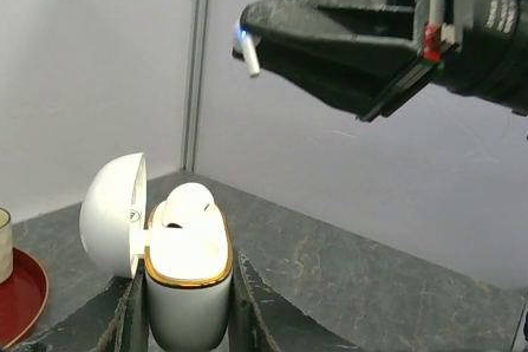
> How far is it from the fingertips to the white pebble-shaped charging case near (188, 273) (inches)? Return JSON.
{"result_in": 1.2}
